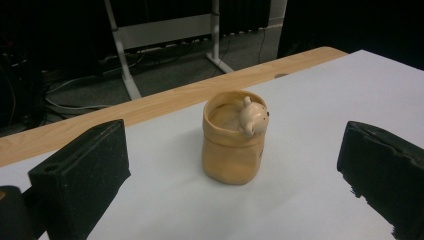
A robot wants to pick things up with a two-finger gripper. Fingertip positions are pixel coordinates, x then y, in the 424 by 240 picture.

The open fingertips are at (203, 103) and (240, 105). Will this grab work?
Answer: No

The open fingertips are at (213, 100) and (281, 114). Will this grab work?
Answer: No

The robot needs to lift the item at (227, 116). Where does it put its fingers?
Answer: [[194, 107], [278, 127]]

